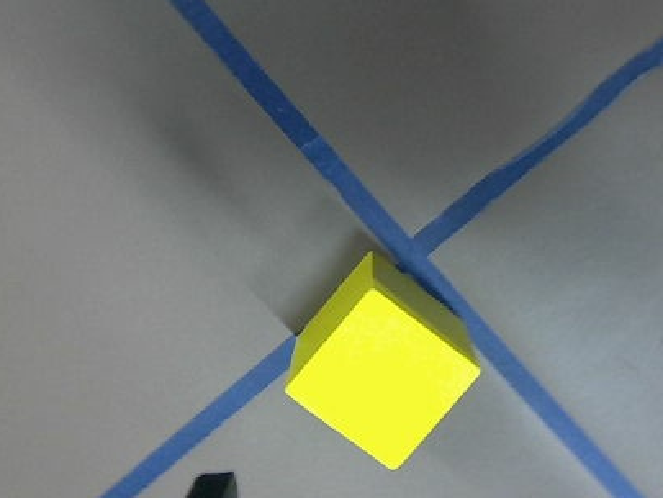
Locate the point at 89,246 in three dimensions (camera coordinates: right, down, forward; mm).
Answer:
(-94, -1, 309)

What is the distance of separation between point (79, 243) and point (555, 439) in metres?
0.21

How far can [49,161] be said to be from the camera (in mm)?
300

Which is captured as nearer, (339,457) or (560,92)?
(560,92)

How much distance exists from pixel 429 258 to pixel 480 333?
0.04m

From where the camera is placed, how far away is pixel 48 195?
0.997 ft

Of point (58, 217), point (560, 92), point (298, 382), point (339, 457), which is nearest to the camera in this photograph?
point (298, 382)

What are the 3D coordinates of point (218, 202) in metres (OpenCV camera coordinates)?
(-0.044, -0.018, 0.302)

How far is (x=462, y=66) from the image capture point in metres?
0.28

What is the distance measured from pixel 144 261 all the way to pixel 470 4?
0.531 feet

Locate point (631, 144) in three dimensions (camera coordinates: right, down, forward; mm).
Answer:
(119, -41, 289)

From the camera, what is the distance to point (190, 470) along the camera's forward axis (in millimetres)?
331

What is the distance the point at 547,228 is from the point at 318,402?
4.51 inches

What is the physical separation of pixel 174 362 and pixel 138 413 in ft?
0.09

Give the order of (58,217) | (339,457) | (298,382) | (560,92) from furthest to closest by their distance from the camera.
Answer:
(339,457)
(58,217)
(560,92)
(298,382)

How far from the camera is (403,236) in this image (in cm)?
30.3

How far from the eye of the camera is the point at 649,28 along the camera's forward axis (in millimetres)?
278

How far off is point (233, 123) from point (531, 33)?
0.12 m

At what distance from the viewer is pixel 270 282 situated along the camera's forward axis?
0.31 m

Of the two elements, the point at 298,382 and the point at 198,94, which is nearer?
the point at 298,382

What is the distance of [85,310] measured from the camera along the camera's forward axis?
1.034 feet

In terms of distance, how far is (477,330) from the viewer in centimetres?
31.0

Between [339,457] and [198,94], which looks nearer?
[198,94]
